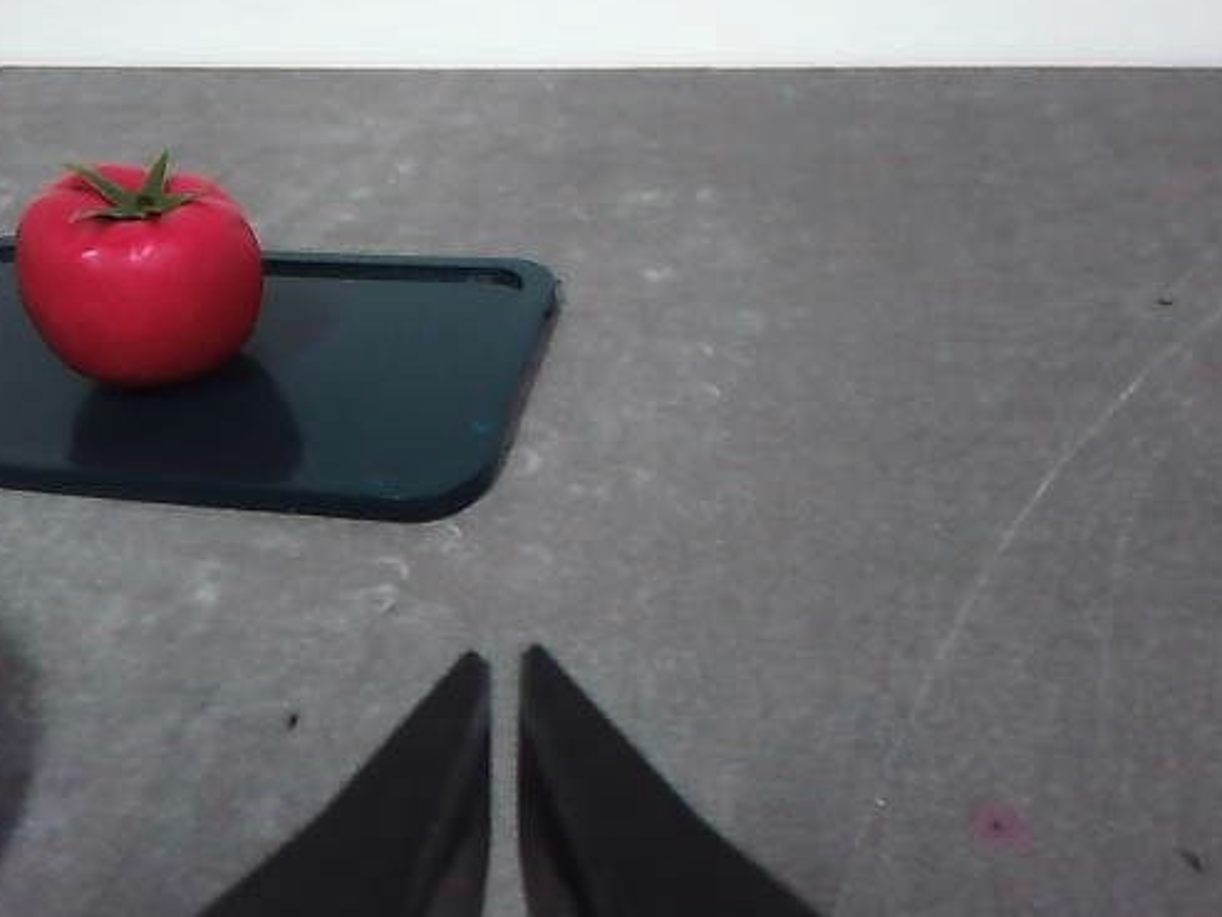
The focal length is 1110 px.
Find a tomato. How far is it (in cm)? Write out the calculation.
Pixel: (140, 261)
Edges: (20, 287), (261, 256)
Apparent span = √((261 − 20)² + (287 − 256)²) = 243 px
Physical span ≈ 7.9 cm
Distance from the camera = focal length × physical span / apparent span = 1110 × 7.9 / 243 = 36.1 cm
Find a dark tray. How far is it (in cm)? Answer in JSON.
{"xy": [370, 397], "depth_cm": 38.3}
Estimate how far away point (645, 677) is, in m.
0.28
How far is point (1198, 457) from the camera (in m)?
0.34
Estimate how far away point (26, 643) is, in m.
0.30
